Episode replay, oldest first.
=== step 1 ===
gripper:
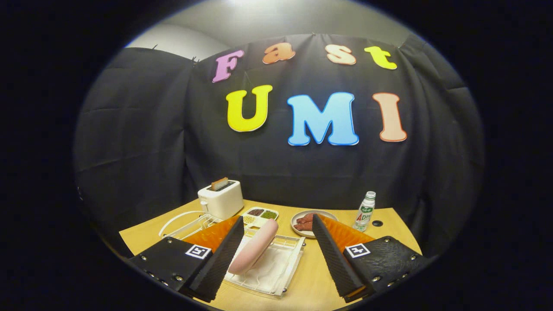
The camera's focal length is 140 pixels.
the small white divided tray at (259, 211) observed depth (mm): 637
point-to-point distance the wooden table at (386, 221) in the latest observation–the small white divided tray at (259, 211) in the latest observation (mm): 606
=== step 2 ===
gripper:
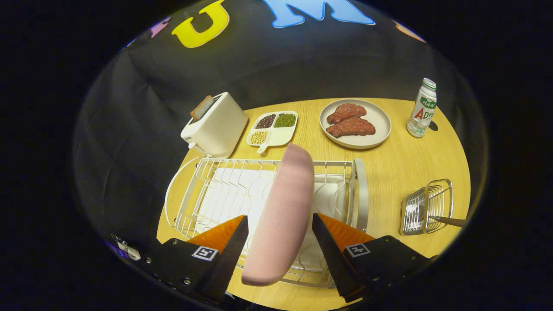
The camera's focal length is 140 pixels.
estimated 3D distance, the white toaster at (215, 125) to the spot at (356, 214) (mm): 423
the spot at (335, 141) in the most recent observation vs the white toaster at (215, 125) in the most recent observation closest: spot at (335, 141) in the most recent observation
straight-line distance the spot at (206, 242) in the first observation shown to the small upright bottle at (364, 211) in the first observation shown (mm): 492
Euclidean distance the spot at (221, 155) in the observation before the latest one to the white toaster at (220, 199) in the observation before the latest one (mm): 408
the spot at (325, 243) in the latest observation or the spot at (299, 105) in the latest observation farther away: spot at (299, 105) in the latest observation
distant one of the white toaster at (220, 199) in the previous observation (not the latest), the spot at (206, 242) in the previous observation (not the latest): white toaster at (220, 199) in the previous observation (not the latest)
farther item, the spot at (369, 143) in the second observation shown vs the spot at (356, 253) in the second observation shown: spot at (369, 143) in the second observation shown
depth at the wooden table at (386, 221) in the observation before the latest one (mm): 440
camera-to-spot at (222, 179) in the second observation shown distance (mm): 380
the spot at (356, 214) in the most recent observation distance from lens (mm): 216
